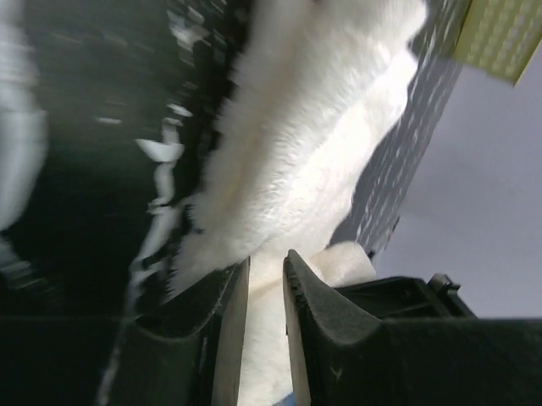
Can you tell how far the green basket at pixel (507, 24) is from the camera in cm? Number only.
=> 40.1
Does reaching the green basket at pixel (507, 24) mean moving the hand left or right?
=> right
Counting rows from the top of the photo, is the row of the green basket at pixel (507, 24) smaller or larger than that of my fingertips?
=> smaller
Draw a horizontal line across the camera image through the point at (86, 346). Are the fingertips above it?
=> yes
